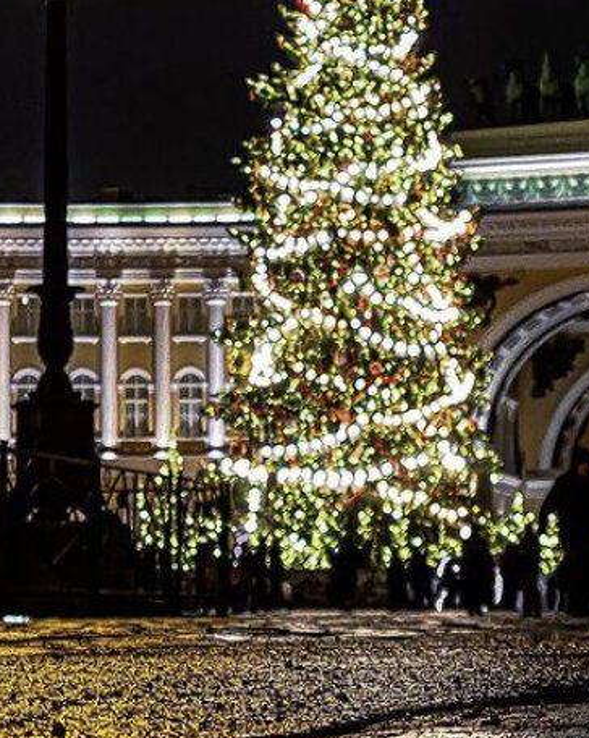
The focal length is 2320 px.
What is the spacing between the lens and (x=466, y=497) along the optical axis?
27983mm

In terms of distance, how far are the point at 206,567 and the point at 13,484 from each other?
3.60 meters

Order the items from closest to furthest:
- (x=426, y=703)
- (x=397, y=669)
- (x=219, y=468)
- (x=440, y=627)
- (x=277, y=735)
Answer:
1. (x=277, y=735)
2. (x=426, y=703)
3. (x=397, y=669)
4. (x=440, y=627)
5. (x=219, y=468)

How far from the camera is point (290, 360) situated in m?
27.5

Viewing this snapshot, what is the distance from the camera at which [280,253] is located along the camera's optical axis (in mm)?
27707

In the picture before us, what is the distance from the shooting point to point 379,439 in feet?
89.3

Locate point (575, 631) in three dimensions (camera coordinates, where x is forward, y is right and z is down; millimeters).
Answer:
(10311, 1242, 1164)

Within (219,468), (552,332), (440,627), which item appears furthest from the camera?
(552,332)

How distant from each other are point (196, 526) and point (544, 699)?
405 inches

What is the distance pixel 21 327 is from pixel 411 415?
29.1 m

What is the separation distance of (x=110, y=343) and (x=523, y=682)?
50110mm

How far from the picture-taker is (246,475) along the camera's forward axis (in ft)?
89.1

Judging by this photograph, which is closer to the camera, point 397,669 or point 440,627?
point 397,669

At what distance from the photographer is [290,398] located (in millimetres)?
27438

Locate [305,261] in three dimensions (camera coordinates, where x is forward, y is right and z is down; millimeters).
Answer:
(27530, 124, -1278)

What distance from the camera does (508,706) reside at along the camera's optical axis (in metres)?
3.84

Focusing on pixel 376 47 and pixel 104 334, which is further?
pixel 104 334

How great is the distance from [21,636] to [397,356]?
20.1 m

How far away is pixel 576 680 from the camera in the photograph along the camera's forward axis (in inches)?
185

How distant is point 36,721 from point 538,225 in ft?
154

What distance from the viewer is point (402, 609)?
24235 mm

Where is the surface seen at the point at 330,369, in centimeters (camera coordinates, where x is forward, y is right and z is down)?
(2736, 43, 1)

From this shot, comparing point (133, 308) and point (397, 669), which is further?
point (133, 308)
